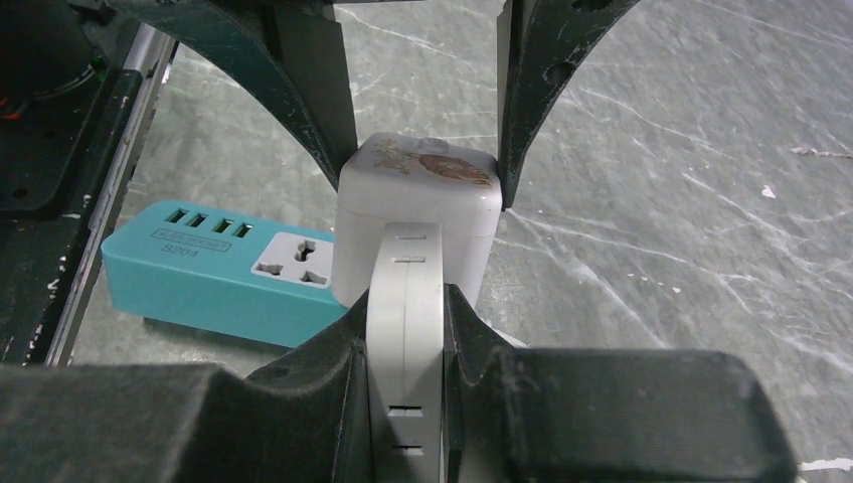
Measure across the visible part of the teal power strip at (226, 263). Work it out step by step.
Real span ≈ 5.6 cm
Endpoints: (212, 330), (237, 214)
Span in the image = √((237 − 212)² + (330 − 214)²) = 119 px
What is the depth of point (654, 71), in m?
0.384
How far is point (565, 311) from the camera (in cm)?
24.8
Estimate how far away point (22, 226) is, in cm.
22.0
